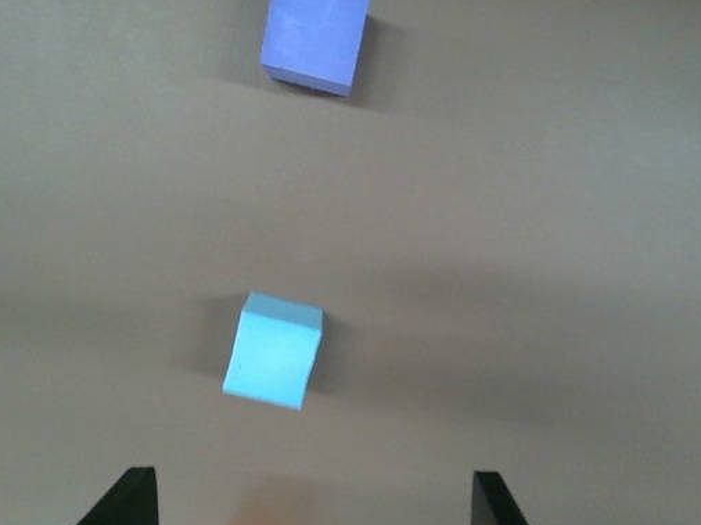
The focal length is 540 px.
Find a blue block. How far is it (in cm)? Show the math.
Position in the image: (316, 9)
Edges: (268, 20), (360, 40)
Span in the image = sqrt((360 - 268)^2 + (40 - 20)^2) = 94 px
Real span ≈ 5.9 cm
Depth = focal length * real span / span in the image = 540 * 5.9 / 94 = 33.9 cm
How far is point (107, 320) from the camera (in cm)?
43.0
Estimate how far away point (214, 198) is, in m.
0.413
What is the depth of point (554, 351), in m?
0.460
